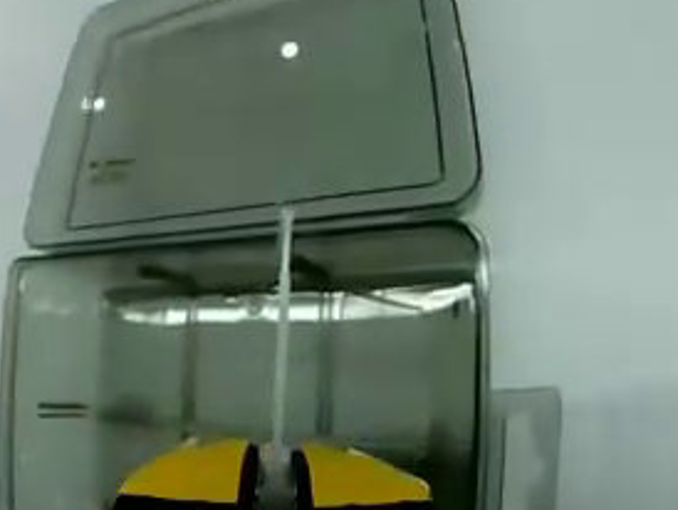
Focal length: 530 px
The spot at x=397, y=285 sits 16 cm from the camera.
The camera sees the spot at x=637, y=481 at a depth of 13 cm.
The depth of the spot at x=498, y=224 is 16 cm.
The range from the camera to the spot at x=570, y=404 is 14 cm.
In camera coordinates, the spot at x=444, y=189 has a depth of 13 cm.
